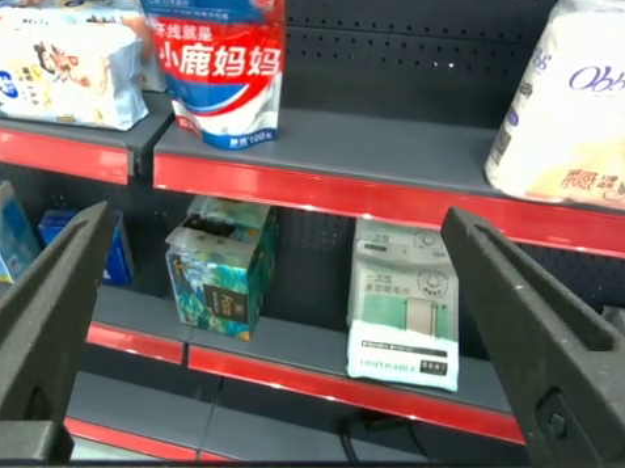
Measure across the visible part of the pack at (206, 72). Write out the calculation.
Physical size ≈ 12.6 cm
Edges: (165, 72), (282, 72)
Size in the image = 282 − 165 = 117 px
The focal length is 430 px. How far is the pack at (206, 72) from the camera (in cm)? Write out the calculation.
Depth = focal length × physical size ÷ size in the image = 430 × 12.6 ÷ 117 = 46.3 cm
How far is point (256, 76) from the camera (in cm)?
44.8
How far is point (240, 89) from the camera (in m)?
0.45
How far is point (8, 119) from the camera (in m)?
0.52
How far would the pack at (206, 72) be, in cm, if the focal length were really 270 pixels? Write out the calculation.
Depth = focal length × physical size ÷ size in the image = 270 × 12.6 ÷ 117 = 29.1 cm
